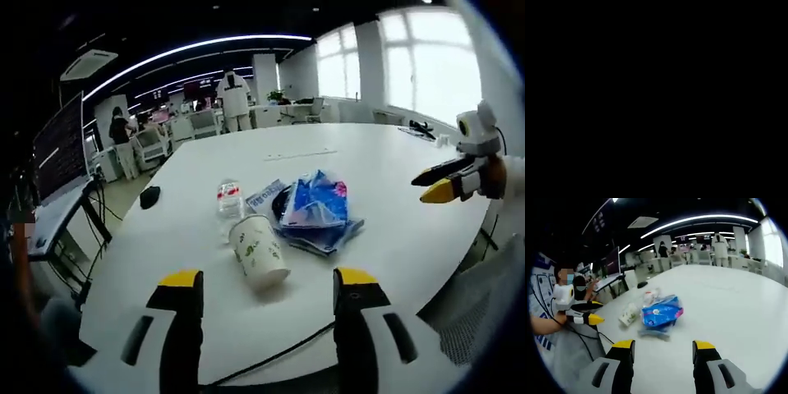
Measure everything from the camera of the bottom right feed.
What's the depth of pixel (x=657, y=286) in this frame? Answer in cm. Tell me briefly. Close to 61.8 cm.
depth from camera for pixel (x=691, y=340)
Answer in cm. Tell me briefly. 21.2 cm or so.
Which sits further from the lens, pixel (x=631, y=290) or the blue packet at (x=661, y=312)? Answer in a sentence. That would be pixel (x=631, y=290).
Work out how far pixel (x=690, y=284) is from the camera's viewpoint. Answer in cm. Tell me briefly. Maybe 52.3 cm.
Report the point-to-point distance between pixel (x=656, y=333) and the blue packet at (x=661, y=312). Answer in cm. Answer in a sentence. It comes to 6.7 cm.
Find the distance between pixel (x=674, y=266) and pixel (x=690, y=284). Answer in cm. Tell me briefly. 258.5 cm or so.
Can you tell how far pixel (x=674, y=266) is from the camera? Answer in cm. Answer in a sentence. I'd say 284.7 cm.
Compare the depth of pixel (x=656, y=333) and pixel (x=672, y=239); which is closer to the camera? Answer in a sentence. That would be pixel (x=656, y=333).
